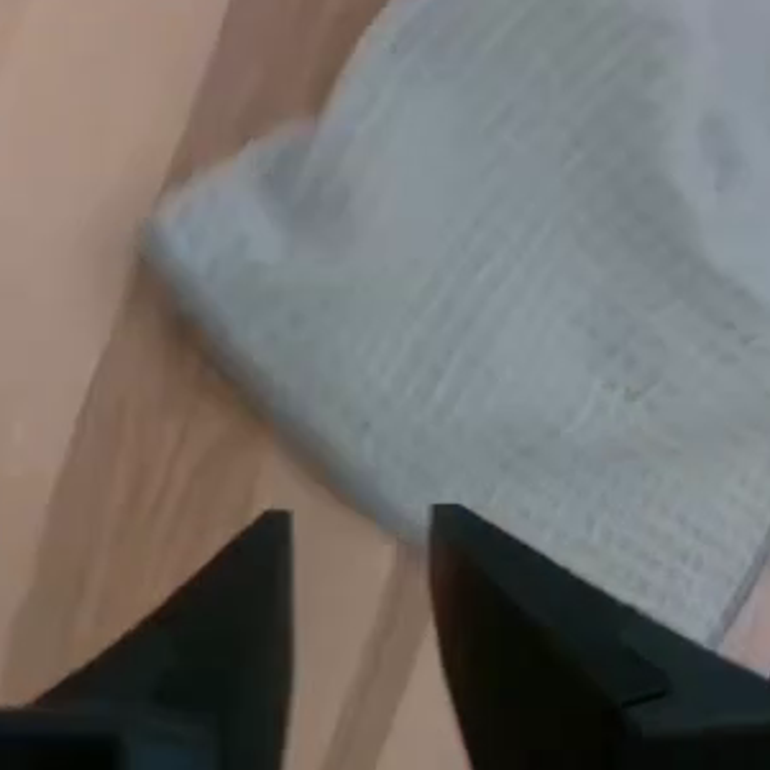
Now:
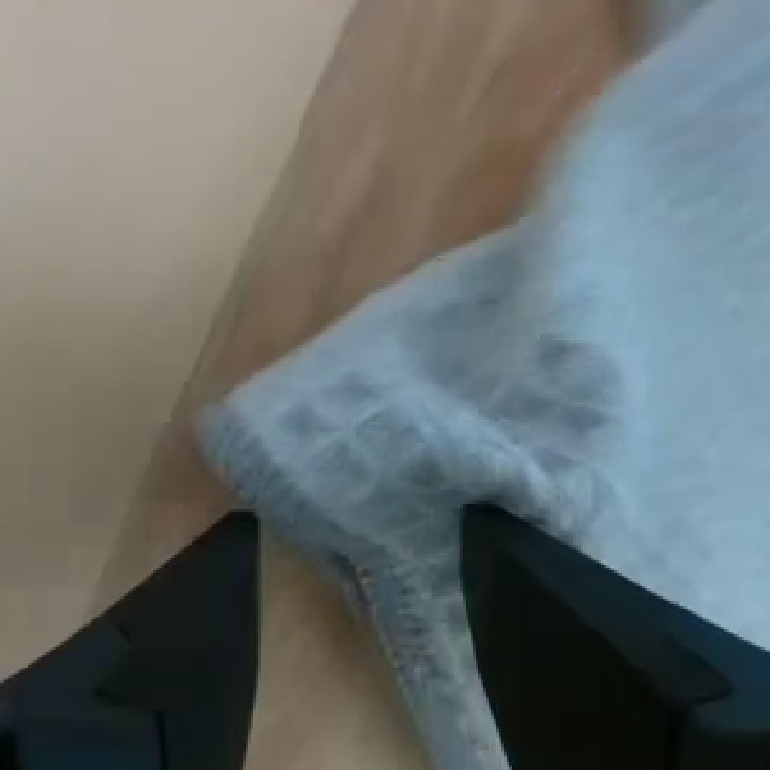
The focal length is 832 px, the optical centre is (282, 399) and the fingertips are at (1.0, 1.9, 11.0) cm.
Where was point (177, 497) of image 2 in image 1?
[136, 302]
